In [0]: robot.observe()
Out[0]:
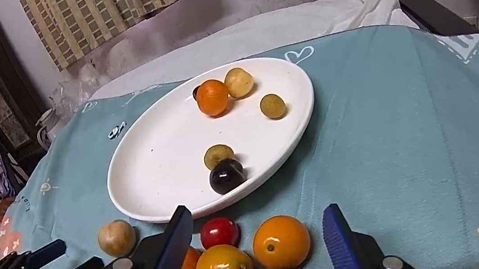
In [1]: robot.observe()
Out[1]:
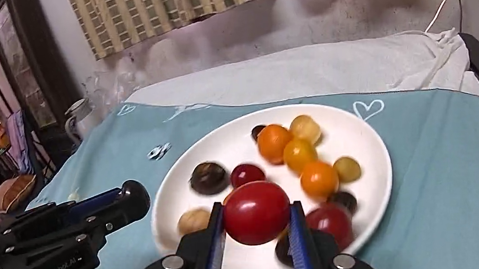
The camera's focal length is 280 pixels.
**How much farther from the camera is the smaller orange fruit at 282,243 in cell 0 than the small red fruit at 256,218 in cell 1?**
5.0 centimeters

